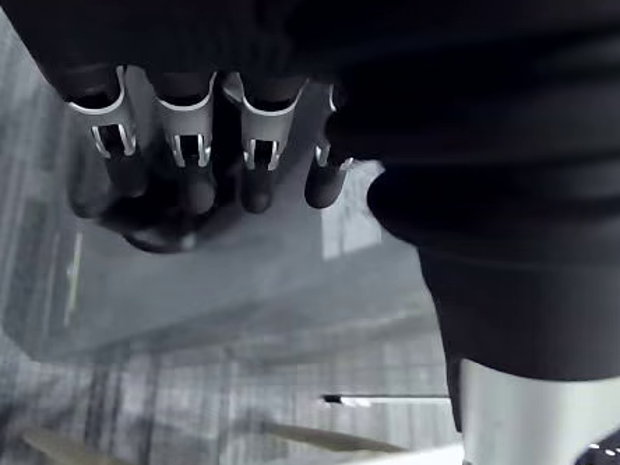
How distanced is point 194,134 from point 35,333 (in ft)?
1.80

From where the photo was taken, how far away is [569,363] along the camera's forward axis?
0.08m

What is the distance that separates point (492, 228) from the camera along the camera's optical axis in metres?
0.07

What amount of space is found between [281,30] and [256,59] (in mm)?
11

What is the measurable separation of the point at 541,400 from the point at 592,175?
1.97 inches

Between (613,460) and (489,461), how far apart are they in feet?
0.08

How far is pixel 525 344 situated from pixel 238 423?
76.5 centimetres

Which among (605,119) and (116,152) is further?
(116,152)

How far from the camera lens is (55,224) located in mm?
593

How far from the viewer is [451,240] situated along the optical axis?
0.235 feet

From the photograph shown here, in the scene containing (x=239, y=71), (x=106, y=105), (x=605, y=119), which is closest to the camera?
(x=605, y=119)

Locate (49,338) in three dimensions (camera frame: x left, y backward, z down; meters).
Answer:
(0.354, -0.537, 0.143)

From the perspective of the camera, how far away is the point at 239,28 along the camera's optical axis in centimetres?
7.2

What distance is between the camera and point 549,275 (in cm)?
6.7

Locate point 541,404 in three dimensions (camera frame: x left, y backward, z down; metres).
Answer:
(-0.046, -0.087, 0.034)

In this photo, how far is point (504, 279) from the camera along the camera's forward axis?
0.239 ft

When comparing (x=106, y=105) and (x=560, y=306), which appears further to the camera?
(x=106, y=105)

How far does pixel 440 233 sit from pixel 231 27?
4.9cm

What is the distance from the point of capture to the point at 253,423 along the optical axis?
0.77 metres

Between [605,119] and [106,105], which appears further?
[106,105]

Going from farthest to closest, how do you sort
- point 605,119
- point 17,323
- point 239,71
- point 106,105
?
point 17,323 → point 106,105 → point 239,71 → point 605,119

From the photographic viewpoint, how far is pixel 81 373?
1.894 ft

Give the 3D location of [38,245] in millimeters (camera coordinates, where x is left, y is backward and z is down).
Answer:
(389, -574, 18)
